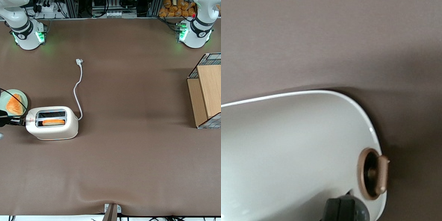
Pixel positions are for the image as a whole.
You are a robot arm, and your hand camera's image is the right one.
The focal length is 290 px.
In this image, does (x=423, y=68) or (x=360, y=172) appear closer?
(x=360, y=172)

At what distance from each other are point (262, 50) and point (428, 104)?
17.3 centimetres

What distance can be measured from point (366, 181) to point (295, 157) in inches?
2.66

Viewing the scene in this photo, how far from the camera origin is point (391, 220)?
0.272 m

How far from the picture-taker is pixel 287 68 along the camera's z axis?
0.946ft

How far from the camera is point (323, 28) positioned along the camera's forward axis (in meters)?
0.258

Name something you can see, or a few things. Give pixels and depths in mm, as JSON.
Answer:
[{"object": "pale grey toaster button", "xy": [361, 212], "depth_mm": 158}, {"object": "brown round dial", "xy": [373, 174], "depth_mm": 213}]

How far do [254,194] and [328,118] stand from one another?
8.2 cm

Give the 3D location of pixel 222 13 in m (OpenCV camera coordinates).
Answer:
(-0.113, -0.102, 0.313)

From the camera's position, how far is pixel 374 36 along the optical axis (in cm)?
23.6

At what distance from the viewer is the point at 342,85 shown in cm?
26.2

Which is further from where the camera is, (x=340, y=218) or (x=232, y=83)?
(x=232, y=83)

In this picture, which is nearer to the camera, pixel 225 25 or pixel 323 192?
pixel 323 192

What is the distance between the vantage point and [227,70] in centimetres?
33.0

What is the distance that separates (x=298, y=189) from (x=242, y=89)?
0.649ft

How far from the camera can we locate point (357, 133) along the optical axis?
0.219 meters

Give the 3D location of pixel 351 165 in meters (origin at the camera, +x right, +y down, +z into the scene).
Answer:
(0.015, 0.038, 0.200)

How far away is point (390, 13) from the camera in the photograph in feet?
0.737
